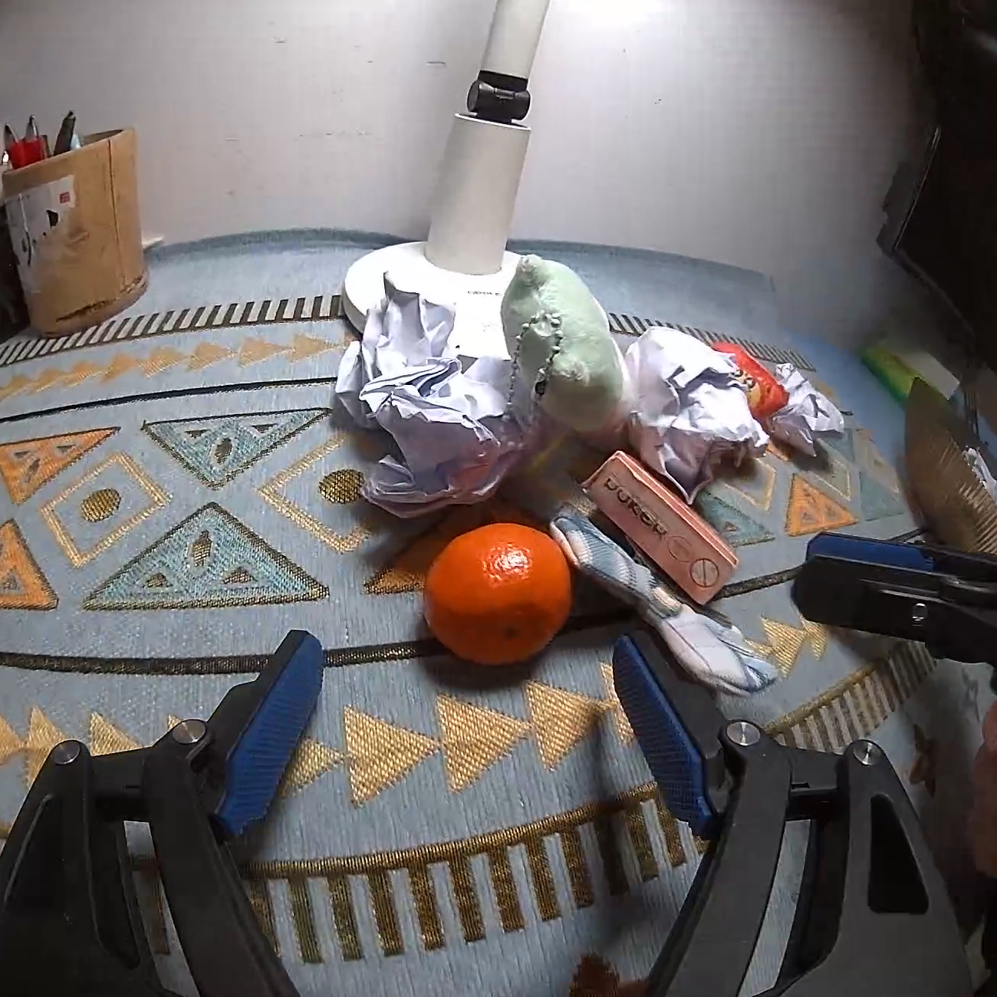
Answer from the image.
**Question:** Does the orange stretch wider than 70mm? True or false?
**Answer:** False.

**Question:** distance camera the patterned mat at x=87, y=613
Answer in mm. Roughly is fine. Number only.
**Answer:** 116

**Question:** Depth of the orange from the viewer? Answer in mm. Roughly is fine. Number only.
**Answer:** 112

